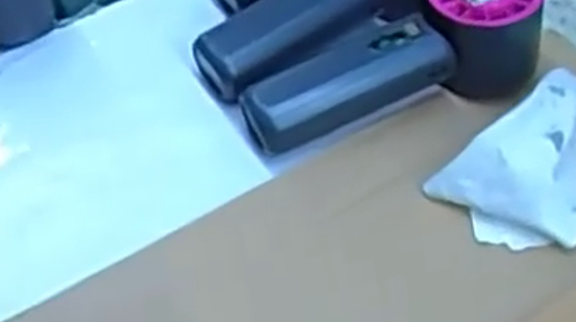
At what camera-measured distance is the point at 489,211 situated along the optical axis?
1.473 ft

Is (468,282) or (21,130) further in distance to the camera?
(21,130)

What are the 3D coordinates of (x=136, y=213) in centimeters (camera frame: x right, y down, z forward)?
(-7.0, 2.4, 45.5)

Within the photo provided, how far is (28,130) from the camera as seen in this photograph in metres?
0.49

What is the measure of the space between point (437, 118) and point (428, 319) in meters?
0.12

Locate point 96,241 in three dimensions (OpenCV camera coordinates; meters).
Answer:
(-0.087, 0.036, 0.446)

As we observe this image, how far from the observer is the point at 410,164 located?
0.48 m

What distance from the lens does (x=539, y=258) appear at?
44.6cm

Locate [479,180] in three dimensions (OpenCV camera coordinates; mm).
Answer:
(88, 9, 448)

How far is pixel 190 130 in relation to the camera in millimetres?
487

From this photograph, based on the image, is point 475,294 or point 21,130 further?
point 21,130

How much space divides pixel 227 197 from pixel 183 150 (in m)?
0.04

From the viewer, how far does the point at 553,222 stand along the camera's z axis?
0.45 metres

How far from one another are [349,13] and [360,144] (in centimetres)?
7.1

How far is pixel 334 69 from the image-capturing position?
1.549ft

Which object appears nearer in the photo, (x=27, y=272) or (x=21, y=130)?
(x=27, y=272)

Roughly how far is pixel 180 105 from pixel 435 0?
5.43 inches

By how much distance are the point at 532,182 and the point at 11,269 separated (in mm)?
237

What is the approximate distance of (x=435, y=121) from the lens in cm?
49.4

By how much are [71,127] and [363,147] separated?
147mm

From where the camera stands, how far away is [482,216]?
452mm
